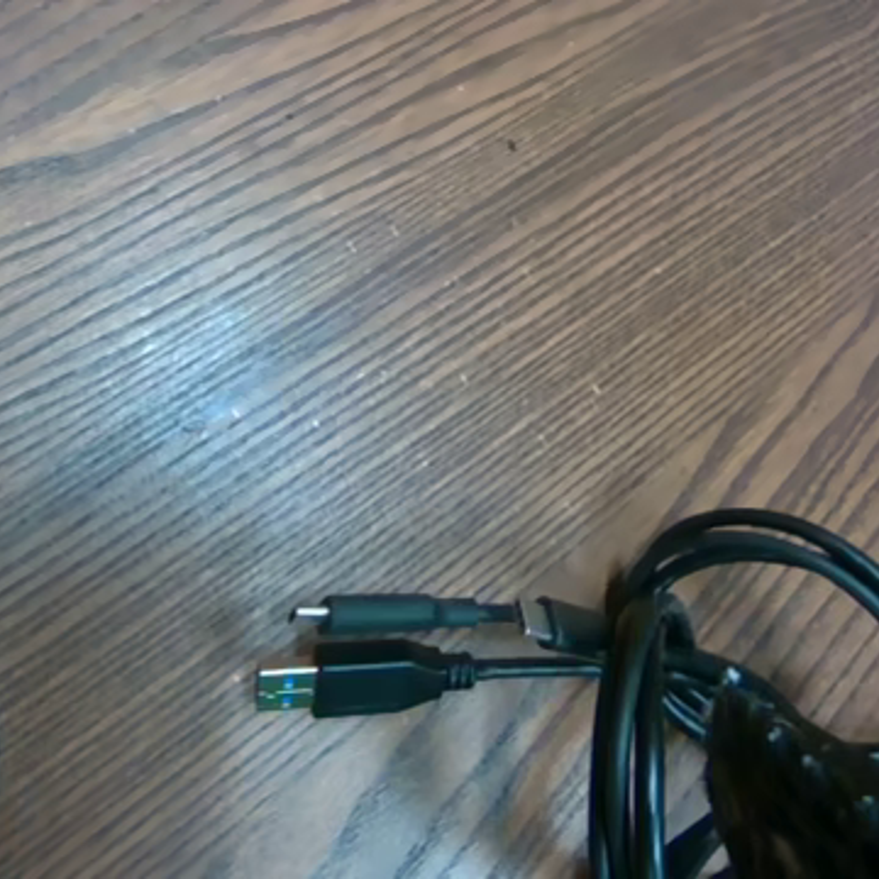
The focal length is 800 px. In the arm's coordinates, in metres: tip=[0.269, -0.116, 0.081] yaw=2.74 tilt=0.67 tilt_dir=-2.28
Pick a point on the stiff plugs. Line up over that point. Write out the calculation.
Stiff plugs: at (374, 680)
Spot straight below the gripper: (276, 662)
Error right in the image ≈ 0.020 m
Error up in the image ≈ -0.003 m
Image right, in the arm's axes = (cos(yaw), sin(yaw)) = (cos(2.74), sin(2.74)) = (-0.920, 0.391)
Image up, in the arm's axes = (-sin(yaw), cos(yaw)) = (-0.391, -0.920)
Move = error right × image right + error up × image up = 0.020 × (-0.920, 0.391) + (-0.003) × (-0.391, -0.920) = (-0.017, 0.011) m
New position = tip + move = (0.269, -0.116) + (-0.017, 0.011) = (0.252, -0.105) m
Distance to move = √((-0.017)² + 0.011²) = 0.02025 m
Already lined up (within 0.02 m)? 0.02025 ≥ 0.02, so no
